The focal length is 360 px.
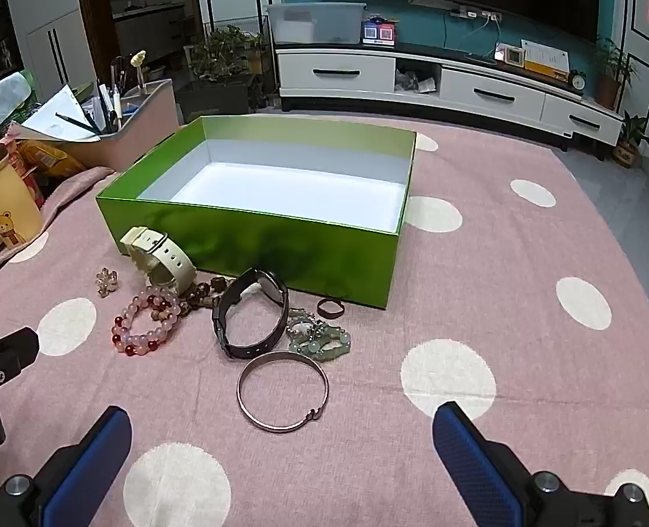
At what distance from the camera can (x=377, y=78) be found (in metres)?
1.689

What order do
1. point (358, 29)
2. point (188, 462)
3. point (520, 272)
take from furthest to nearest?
point (358, 29), point (520, 272), point (188, 462)

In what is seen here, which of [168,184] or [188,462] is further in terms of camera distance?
[168,184]

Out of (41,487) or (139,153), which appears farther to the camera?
(139,153)

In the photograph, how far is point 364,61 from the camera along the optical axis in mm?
1627

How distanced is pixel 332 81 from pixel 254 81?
16.56 inches

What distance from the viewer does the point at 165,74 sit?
3095 mm

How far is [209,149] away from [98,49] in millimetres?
2508

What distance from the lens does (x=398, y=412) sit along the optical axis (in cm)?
22.0

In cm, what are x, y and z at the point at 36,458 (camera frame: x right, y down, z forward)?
(-20.9, 13.9, 17.2)

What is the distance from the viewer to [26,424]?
0.624 feet

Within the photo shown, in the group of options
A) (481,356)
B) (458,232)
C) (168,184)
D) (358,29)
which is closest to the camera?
(481,356)

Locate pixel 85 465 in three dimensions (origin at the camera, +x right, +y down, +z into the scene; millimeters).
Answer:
(-59, 50, 65)

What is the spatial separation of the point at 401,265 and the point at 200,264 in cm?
18.0

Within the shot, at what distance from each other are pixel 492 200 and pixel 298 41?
1.644 m

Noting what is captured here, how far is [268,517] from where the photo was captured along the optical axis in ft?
0.548

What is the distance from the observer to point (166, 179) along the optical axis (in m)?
0.394

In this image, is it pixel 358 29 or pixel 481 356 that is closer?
pixel 481 356

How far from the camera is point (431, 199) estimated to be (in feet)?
1.342

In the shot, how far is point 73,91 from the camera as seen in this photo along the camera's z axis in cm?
53.2

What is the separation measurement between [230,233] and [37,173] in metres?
0.425

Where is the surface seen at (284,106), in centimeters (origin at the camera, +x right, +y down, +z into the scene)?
(-20.0, -88.1, 188.3)

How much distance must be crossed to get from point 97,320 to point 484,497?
12.53 inches
